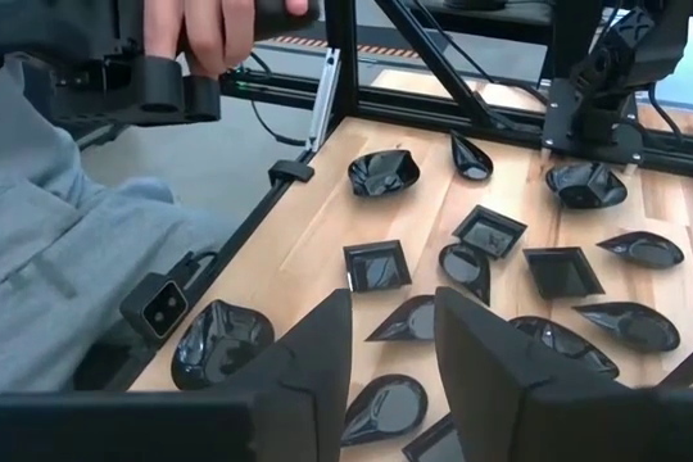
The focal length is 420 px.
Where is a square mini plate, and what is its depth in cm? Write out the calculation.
Position in the image: (376, 261)
Opposite edges: (346, 271), (405, 262)
Apparent size = √((405 − 346)² + (271 − 262)²) = 60 px
Physical size ≈ 6.2 cm
Distance = focal length × physical size / apparent size = 420 × 6.2 / 60 = 43.4 cm
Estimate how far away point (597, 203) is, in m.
0.49
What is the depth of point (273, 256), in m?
0.47
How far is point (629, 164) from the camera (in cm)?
53.2
